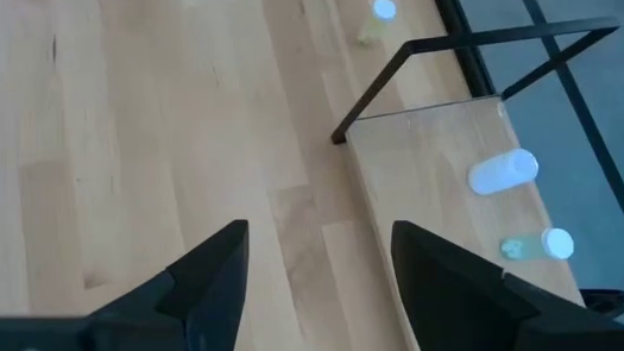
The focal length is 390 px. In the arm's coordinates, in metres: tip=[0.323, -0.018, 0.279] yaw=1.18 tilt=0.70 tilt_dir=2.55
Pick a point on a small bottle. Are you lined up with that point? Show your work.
Small bottle: at (509, 170)
Spot straight below the gripper: (245, 283)
Offset right in the picture: about 0.235 m
Offset up in the picture: about 0.098 m
Picture right, in the arm's axes = (cos(yaw), sin(yaw)) = (cos(1.18), sin(1.18)) = (0.381, 0.925)
Picture up, in the arm's axes = (-sin(yaw), cos(yaw)) = (-0.925, 0.381)
Move = offset right * picture right + offset up * picture up = 0.235 * (0.381, 0.925) + 0.098 * (-0.925, 0.381) = (-0.001, 0.255) m
Target = tip + move = (0.323, -0.018) + (-0.001, 0.255) = (0.322, 0.237) m
Length of the move = sqrt((-0.001)^2 + 0.255^2) = 0.255 m
Lined up (within 0.02 m)? 0.255 >= 0.02, so no
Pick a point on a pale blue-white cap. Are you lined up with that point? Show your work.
Pale blue-white cap: at (384, 7)
Spot straight below the gripper: (245, 283)
Offset right in the picture: about 0.141 m
Offset up in the picture: about 0.293 m
Picture right, in the arm's axes = (cos(yaw), sin(yaw)) = (cos(1.18), sin(1.18)) = (0.381, 0.925)
Picture up, in the arm's axes = (-sin(yaw), cos(yaw)) = (-0.925, 0.381)
Move = offset right * picture right + offset up * picture up = 0.141 * (0.381, 0.925) + 0.293 * (-0.925, 0.381) = (-0.217, 0.242) m
Target = tip + move = (0.323, -0.018) + (-0.217, 0.242) = (0.106, 0.224) m
Length of the move = sqrt((-0.217)^2 + 0.242^2) = 0.325 m
Lined up (within 0.02 m)? 0.325 >= 0.02, so no
